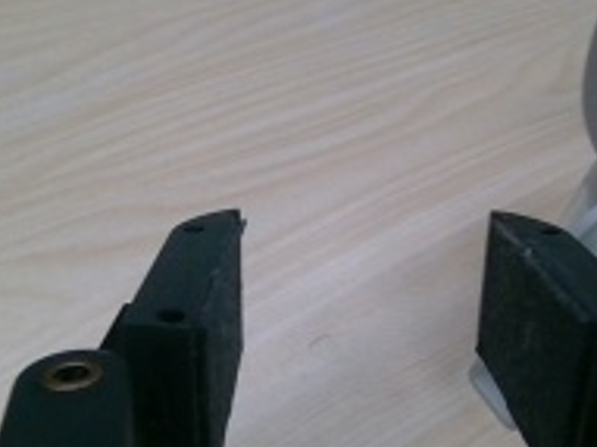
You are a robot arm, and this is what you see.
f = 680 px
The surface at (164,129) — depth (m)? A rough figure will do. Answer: approximately 0.29 metres
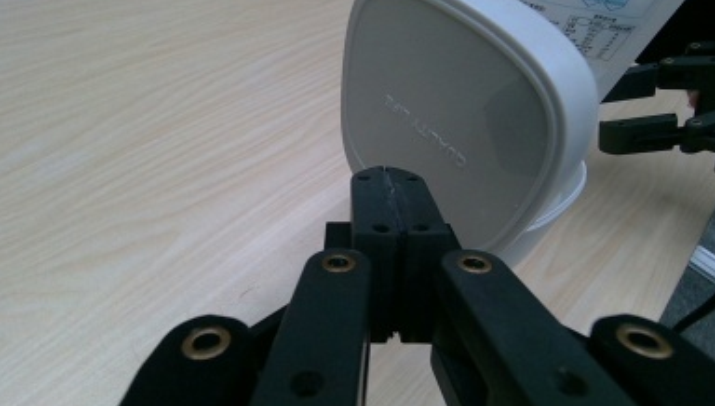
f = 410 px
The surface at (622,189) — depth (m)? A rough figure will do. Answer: approximately 0.33 metres
